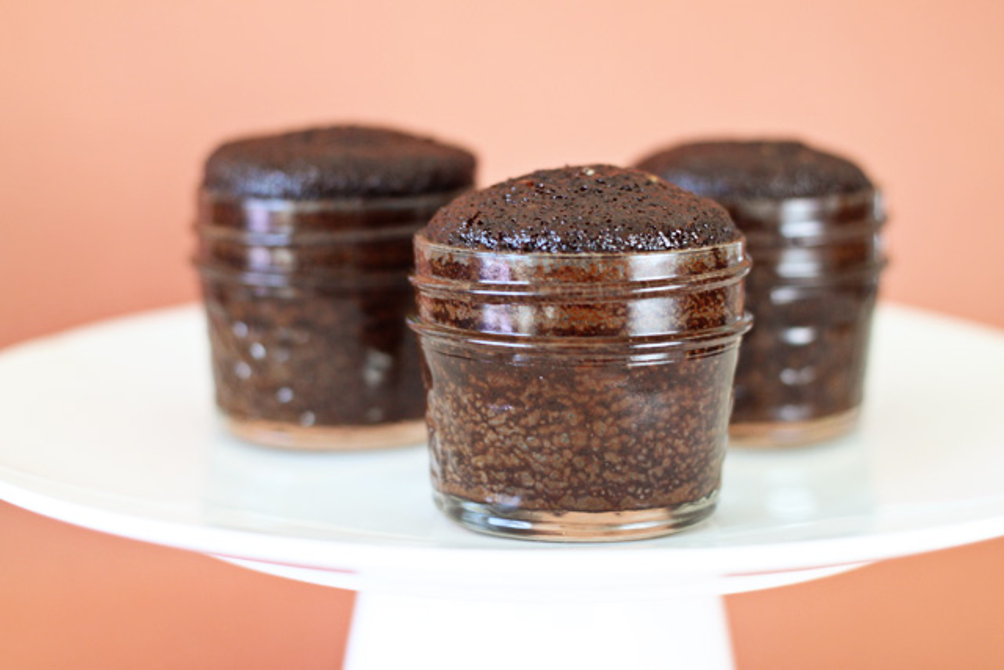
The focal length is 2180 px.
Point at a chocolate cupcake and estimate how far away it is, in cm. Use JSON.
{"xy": [579, 353], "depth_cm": 42.1}
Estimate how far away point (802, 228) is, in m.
0.505
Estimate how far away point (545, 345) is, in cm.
42.1
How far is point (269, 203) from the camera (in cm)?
50.7
